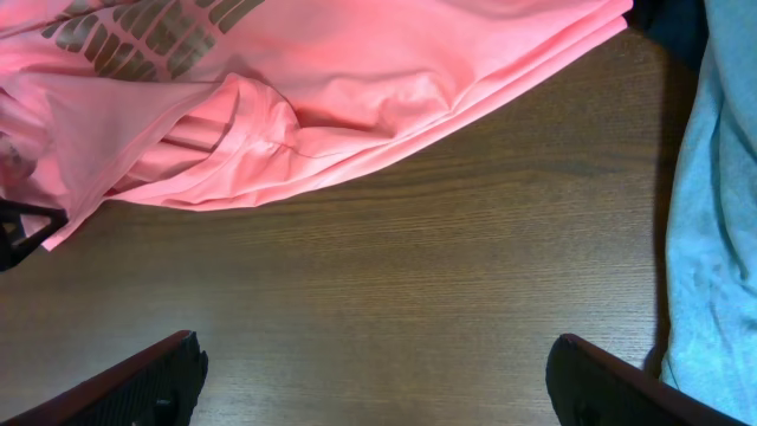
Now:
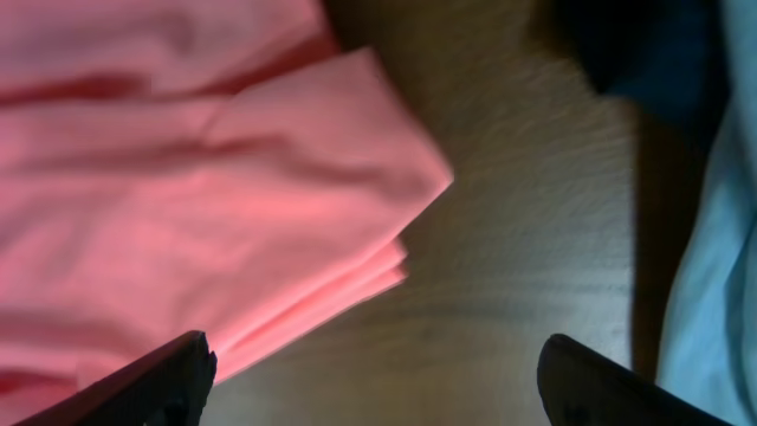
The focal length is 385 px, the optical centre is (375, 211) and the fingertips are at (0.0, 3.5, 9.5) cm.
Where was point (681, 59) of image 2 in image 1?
[684, 13]
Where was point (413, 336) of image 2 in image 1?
[522, 182]
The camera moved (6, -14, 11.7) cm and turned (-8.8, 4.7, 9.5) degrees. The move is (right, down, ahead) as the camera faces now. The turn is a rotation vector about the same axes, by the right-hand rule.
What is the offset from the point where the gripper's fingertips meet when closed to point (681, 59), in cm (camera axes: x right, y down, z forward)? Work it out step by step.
Same point in image 1: (684, 13)
Lens distortion: small
Without the rotation = (684, 13) rotated by (8.8, -4.7, -9.5) degrees = (622, -104)
Parallax in y = -104 - 59 = -163 px
Pixels from centre = -104 - 211 = -315 px
Depth = (focal length * move down - pixels from centre * move ahead) / parallax = (385 * (-14) - (-315) * 11.7) / (-163) = (-5390 - (-3685.5)) / (-163) = -1704.5 / (-163) = 10.5 cm
Right of the camera ~ 8.5 cm
Down from the camera ~ -4.2 cm
Offset = (right, down, depth) - fingertips = (8.5, -4.2, 10.5) - (0.0, 3.5, 9.5) = (8.5, -7.7, 1.0) cm
Between the fingers? no
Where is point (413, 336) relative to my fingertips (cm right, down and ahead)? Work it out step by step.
Same point in image 1: (522, 182)
Lens distortion: small
Without the rotation = (522, 182) rotated by (8.8, -4.7, -9.5) degrees = (479, 102)
Parallax in y = 102 - 336 = -234 px
Pixels from centre = 102 - 211 = -109 px
Depth = (focal length * move down - pixels from centre * move ahead) / parallax = (385 * (-14) - (-109) * 11.7) / (-234) = (-5390 - (-1275.3)) / (-234) = -4114.7 / (-234) = 17.6 cm
Right of the camera = (x - centre x) * depth / focal length = (413 - 375) * 17.6 / 385 = 1.7 cm
Down from the camera = (y - centre y) * depth / focal length = (336 - 211) * 17.6 / 385 = 5.7 cm
Offset = (right, down, depth) - fingertips = (1.7, 5.7, 17.6) - (0.0, 3.5, 9.5) = (1.7, 2.2, 8.1) cm
Between the fingers? no
